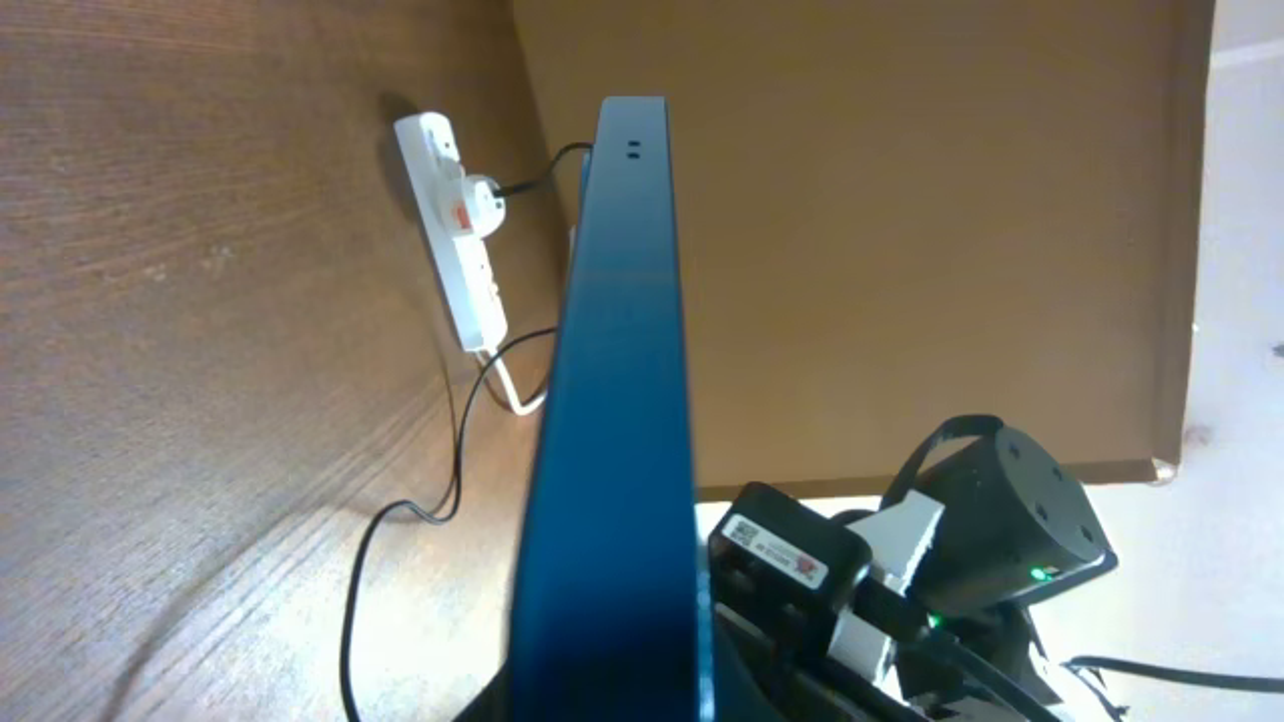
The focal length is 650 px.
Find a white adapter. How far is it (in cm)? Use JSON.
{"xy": [462, 209], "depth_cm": 52.8}
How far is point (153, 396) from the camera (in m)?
0.295
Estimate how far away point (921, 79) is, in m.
0.802
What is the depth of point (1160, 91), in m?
0.771
